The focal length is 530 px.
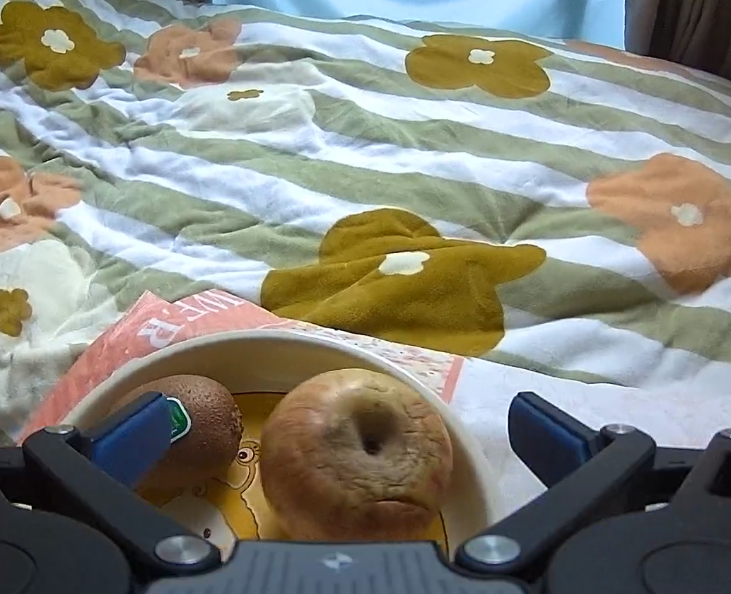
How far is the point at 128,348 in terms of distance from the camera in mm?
269

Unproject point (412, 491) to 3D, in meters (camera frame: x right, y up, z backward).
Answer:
(0.016, -0.066, -0.171)

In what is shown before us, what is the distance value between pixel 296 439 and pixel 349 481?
0.93 inches

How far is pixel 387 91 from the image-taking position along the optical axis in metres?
0.827

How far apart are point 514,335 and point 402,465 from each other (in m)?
0.366

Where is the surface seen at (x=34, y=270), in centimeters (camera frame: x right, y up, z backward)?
(-41.2, 3.0, -56.7)

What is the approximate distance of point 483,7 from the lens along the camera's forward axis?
1.215 meters

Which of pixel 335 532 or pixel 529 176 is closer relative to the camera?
pixel 335 532

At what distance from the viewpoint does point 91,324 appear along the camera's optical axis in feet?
1.752

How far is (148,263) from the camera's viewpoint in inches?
23.65

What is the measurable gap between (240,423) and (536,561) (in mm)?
199

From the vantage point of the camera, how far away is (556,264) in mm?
549

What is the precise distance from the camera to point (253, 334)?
0.242 metres

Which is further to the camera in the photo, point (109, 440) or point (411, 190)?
point (411, 190)

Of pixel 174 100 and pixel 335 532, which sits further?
pixel 174 100

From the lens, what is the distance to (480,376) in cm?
28.7

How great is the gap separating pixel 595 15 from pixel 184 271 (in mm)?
1251

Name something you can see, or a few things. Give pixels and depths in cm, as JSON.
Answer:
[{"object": "kiwi", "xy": [201, 424], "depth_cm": 20.6}, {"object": "plate", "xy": [470, 445], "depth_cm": 20.3}, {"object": "apple", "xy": [355, 452], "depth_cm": 17.3}]
